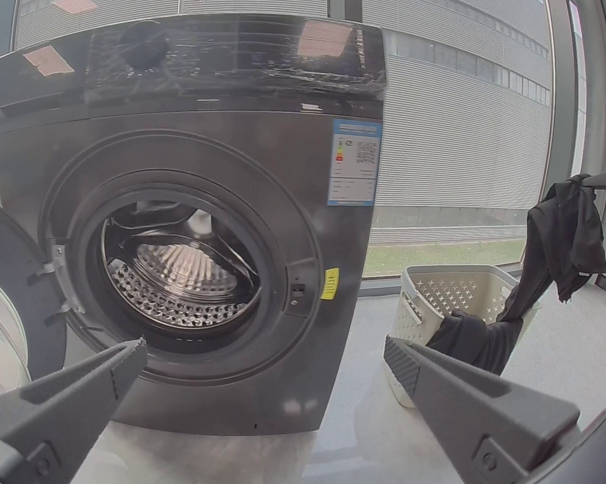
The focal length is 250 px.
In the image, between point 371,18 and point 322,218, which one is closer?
point 322,218

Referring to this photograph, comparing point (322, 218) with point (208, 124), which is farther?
point (322, 218)

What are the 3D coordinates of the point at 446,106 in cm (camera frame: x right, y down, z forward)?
(64.9, -56.9, 95.5)

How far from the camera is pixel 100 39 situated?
0.182 m

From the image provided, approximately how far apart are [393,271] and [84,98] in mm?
1292

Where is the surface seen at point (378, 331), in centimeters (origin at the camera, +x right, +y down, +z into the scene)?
(30.2, 35.4, 98.1)

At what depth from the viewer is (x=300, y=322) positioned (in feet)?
1.335

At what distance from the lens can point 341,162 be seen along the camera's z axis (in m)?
0.308

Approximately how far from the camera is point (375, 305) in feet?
3.715

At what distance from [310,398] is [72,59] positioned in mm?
711

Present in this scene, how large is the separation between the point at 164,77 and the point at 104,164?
139mm

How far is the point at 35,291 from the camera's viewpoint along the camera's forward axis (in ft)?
0.786

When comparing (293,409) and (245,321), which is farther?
(293,409)

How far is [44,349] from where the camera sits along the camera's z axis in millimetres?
254

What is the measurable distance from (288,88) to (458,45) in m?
1.159

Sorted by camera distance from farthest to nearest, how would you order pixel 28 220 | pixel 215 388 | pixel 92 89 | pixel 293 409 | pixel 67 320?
1. pixel 293 409
2. pixel 215 388
3. pixel 67 320
4. pixel 28 220
5. pixel 92 89

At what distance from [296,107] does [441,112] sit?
1.010 meters

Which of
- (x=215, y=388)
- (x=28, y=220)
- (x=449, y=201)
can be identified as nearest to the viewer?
(x=28, y=220)

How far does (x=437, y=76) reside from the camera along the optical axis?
0.895 meters

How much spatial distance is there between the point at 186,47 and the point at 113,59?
0.301 ft

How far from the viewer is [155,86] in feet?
0.721

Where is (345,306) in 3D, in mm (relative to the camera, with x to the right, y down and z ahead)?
(69, 103, 405)

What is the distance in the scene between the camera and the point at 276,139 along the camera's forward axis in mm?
280
